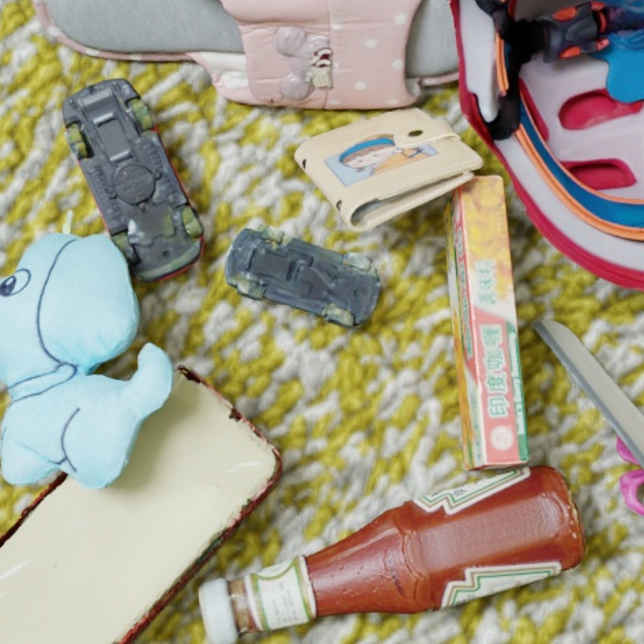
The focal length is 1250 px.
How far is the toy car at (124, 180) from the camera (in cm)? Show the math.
Edge pixels: (89, 85), (176, 273)
Real size: about 12.1 cm
Size in the image = sqrt((176 - 89)^2 + (273 - 85)^2) = 207 px
Depth = focal length * real size / size in the image = 1250 * 12.1 / 207 = 73.1 cm
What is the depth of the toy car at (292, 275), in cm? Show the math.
Edge pixels: (229, 252), (377, 301)
Real size: about 9.1 cm
Size in the image = sqrt((377 - 229)^2 + (301 - 252)^2) = 156 px
Depth = focal length * real size / size in the image = 1250 * 9.1 / 156 = 72.9 cm
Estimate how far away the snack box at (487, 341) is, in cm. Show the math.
Edge pixels: (470, 181), (498, 467)
Real size: about 16.2 cm
Size in the image = sqrt((498 - 470)^2 + (467 - 181)^2) = 287 px
Depth = focal length * real size / size in the image = 1250 * 16.2 / 287 = 70.6 cm
